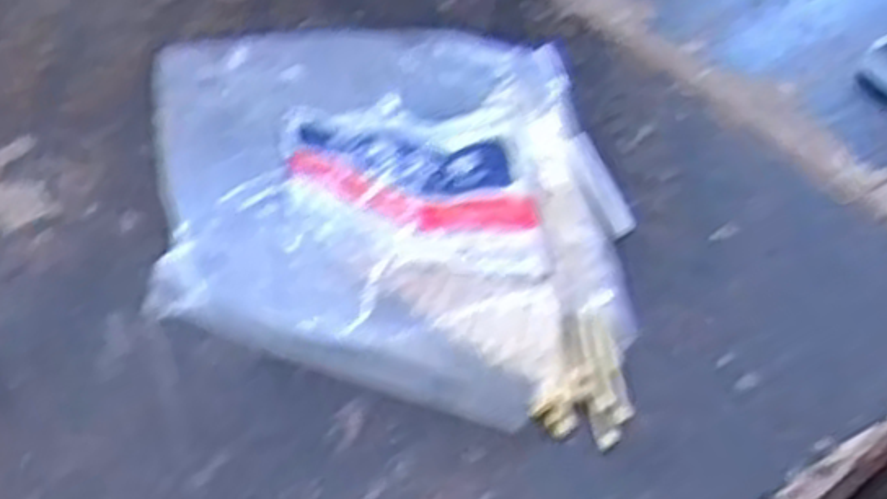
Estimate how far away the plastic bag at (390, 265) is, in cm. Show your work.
Edges: (146, 293), (628, 293)
True size ≈ 21.8 cm
Apparent size = 628 − 146 = 482 px
Focal length ≈ 1220 px
Distance from the camera = focal length × true size ÷ apparent size = 1220 × 21.8 ÷ 482 = 55.2 cm
